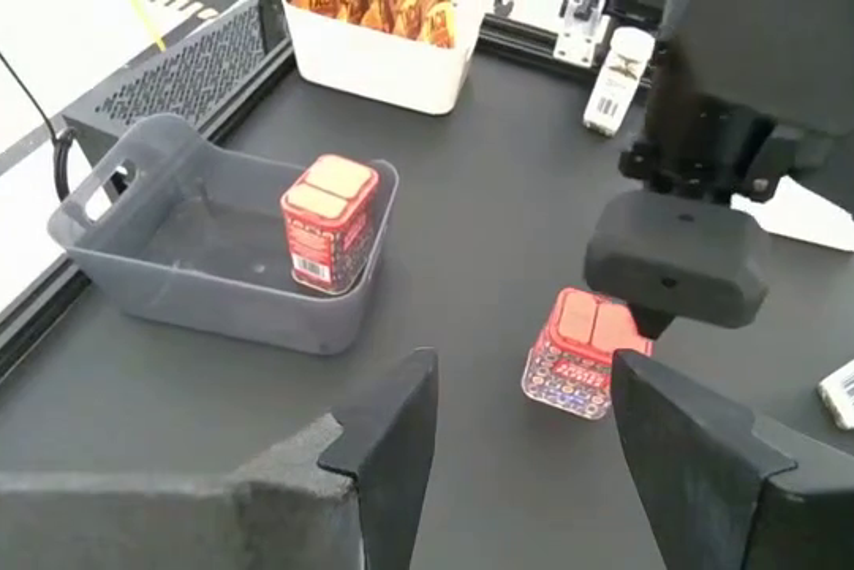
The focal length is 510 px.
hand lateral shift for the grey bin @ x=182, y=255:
left by 24.5 cm
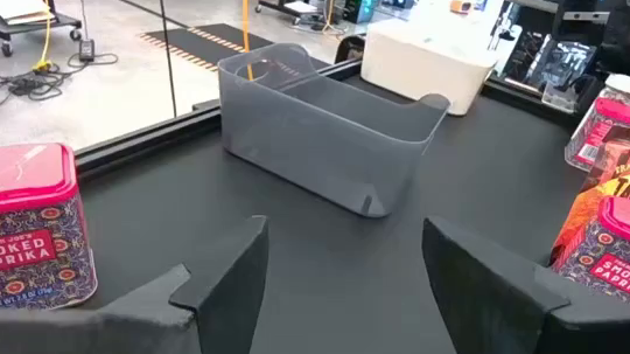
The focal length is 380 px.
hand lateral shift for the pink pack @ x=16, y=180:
left by 14.4 cm
